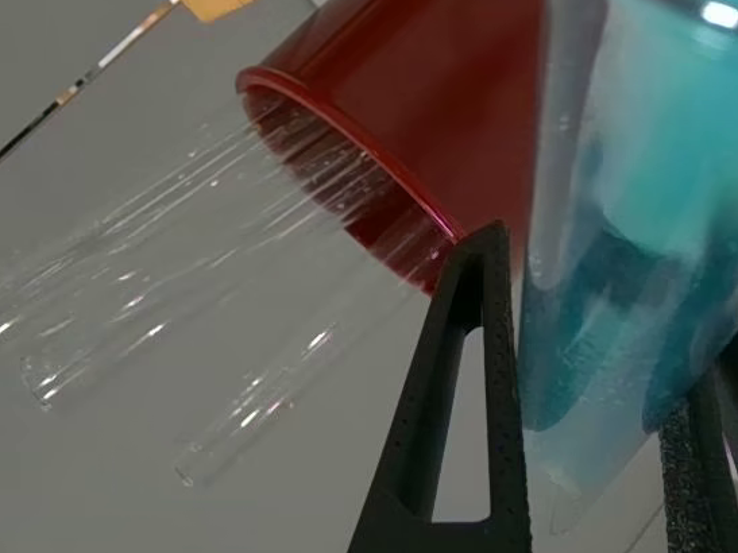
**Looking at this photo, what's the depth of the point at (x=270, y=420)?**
431 mm.

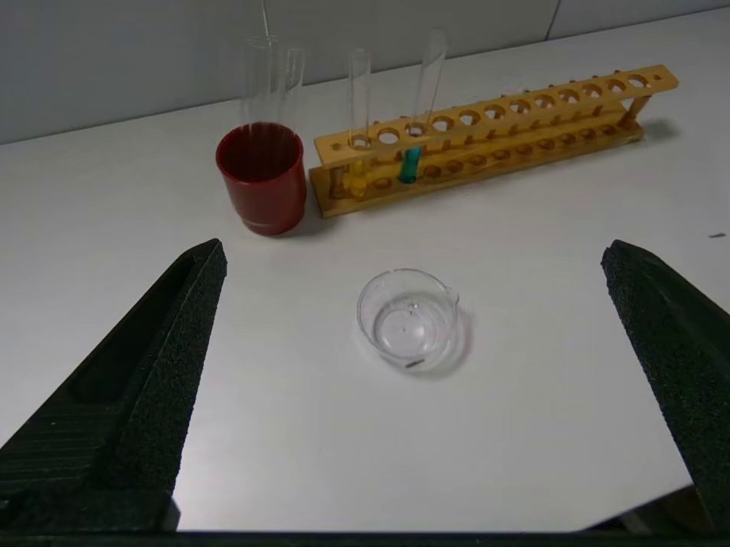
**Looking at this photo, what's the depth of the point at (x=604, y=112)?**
567 mm.

